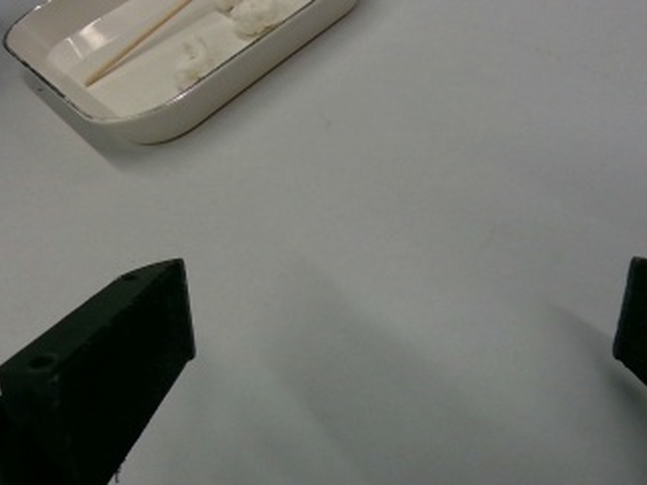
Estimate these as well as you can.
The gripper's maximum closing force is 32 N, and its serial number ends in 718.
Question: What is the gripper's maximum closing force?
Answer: 32 N

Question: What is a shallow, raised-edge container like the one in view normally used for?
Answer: Holding or carrying small items

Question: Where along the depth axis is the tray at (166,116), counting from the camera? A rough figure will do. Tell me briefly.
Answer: Its depth is about 17 centimeters.

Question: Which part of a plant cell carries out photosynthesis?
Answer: The chloroplast

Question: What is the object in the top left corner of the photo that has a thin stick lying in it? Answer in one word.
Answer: Tray

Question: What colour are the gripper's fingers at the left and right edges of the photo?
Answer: Black

